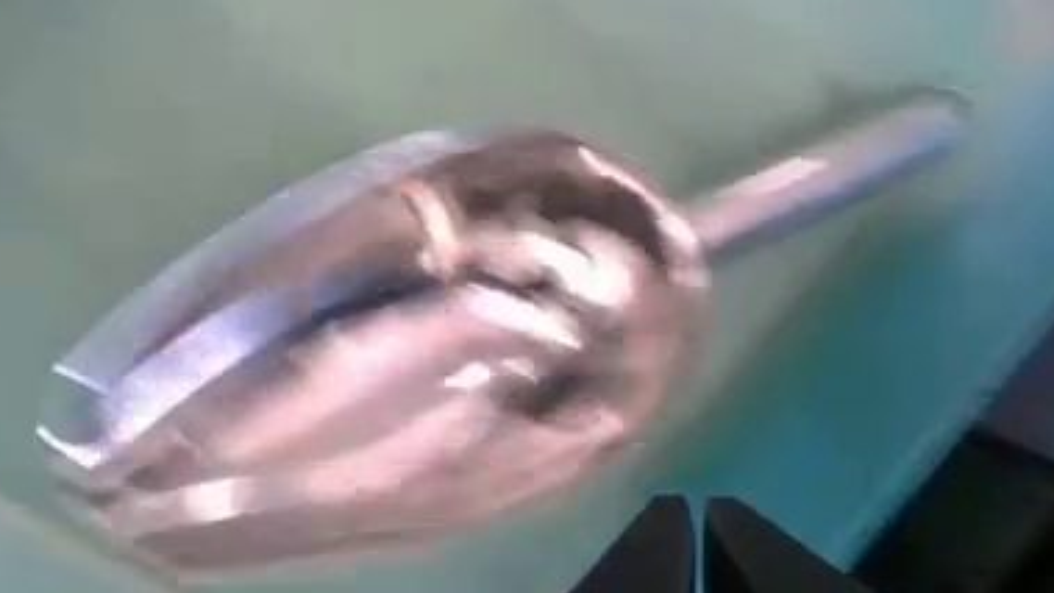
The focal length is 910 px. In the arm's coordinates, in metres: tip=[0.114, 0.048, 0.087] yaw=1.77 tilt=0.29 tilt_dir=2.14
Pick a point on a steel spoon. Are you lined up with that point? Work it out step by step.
Steel spoon: pixel (401, 329)
Going straight down, the gripper lands at: (581, 395)
Error right in the image ≈ -0.033 m
Error up in the image ≈ 0.016 m
Image right, in the arm's axes = (cos(yaw), sin(yaw)) = (cos(1.77), sin(1.77)) = (-0.198, 0.980)
Image up, in the arm's axes = (-sin(yaw), cos(yaw)) = (-0.980, -0.198)
Move = error right * image right + error up * image up = -0.033 * (-0.198, 0.980) + 0.016 * (-0.980, -0.198) = (-0.009, -0.036) m
New position = tip + move = (0.114, 0.048) + (-0.009, -0.036) = (0.105, 0.012) m
Distance to move = sqrt((-0.009)^2 + (-0.036)^2) = 0.037 m
Lined up (within 0.02 m)? 0.037 >= 0.02, so no
